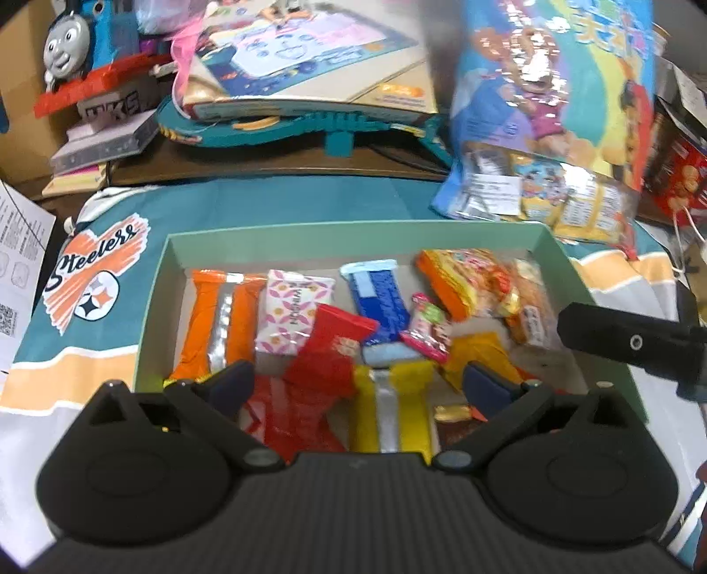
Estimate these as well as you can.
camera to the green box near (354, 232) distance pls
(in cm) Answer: 28.2 cm or so.
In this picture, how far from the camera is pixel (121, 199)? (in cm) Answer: About 35.3 cm from the camera.
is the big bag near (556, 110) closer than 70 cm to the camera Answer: yes
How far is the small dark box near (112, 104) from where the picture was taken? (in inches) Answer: Looks like 14.8 in.
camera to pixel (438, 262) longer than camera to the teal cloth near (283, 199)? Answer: no
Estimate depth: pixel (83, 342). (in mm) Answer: Its depth is about 217 mm.
